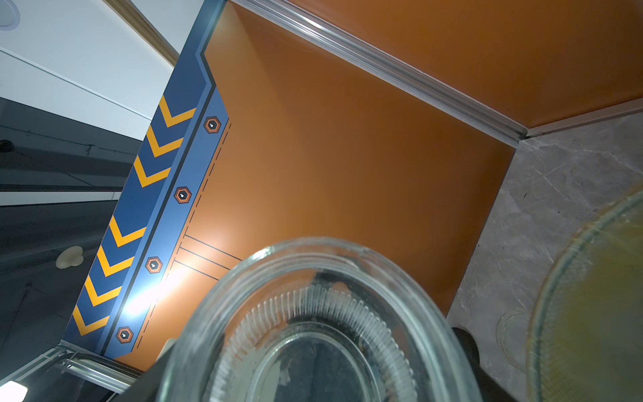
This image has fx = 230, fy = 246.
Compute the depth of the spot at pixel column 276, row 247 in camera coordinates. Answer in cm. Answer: approx. 7.7 cm
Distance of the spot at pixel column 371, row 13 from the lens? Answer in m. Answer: approx. 0.514 m
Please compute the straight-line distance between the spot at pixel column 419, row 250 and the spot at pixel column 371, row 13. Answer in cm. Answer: approx. 57.9 cm
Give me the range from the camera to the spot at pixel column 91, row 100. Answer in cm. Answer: approx. 151.0 cm
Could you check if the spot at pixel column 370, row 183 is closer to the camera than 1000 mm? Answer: yep
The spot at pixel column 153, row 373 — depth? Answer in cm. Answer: approx. 6.0 cm
